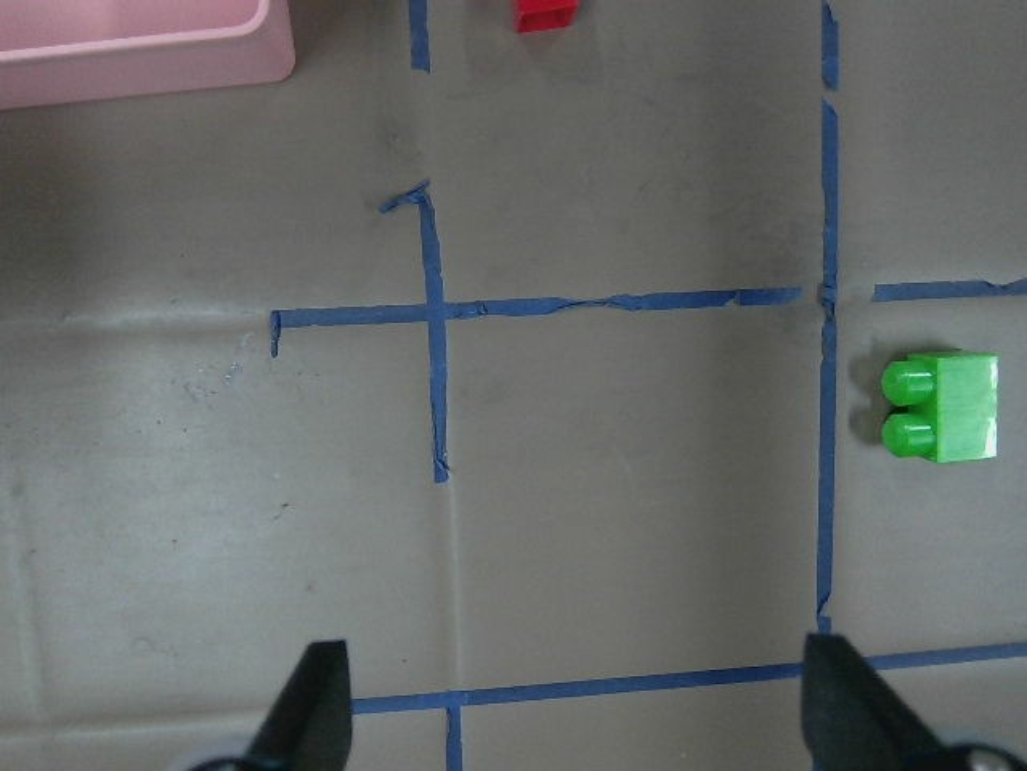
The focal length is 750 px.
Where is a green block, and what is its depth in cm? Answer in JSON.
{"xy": [947, 392], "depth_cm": 43.2}
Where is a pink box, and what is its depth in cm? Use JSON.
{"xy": [66, 48], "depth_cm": 30.4}
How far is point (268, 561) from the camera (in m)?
0.45
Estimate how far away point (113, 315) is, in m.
0.42
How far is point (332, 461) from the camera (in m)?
0.44
